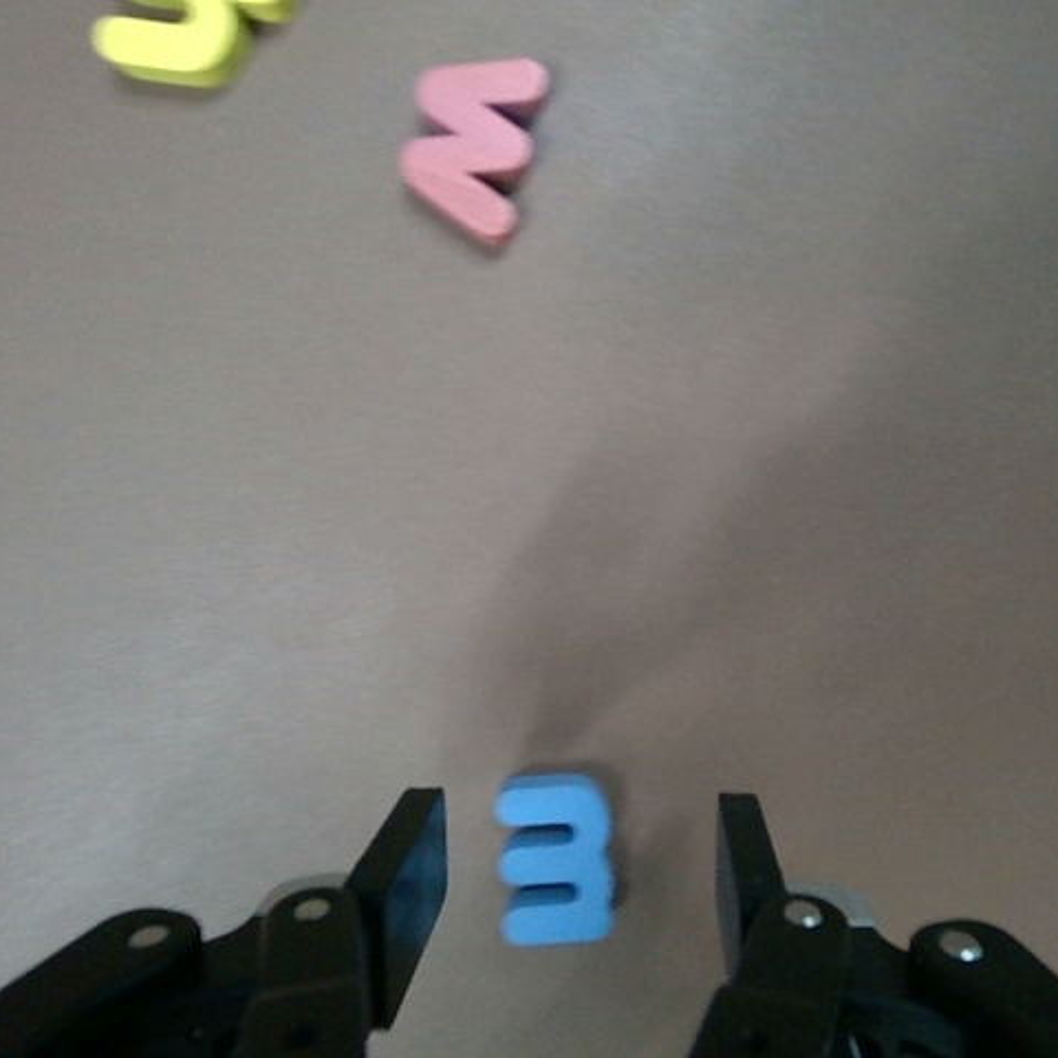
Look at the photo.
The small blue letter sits 187 millimetres from the camera.
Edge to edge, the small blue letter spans 25 millimetres.
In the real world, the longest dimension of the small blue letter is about 38 millimetres.
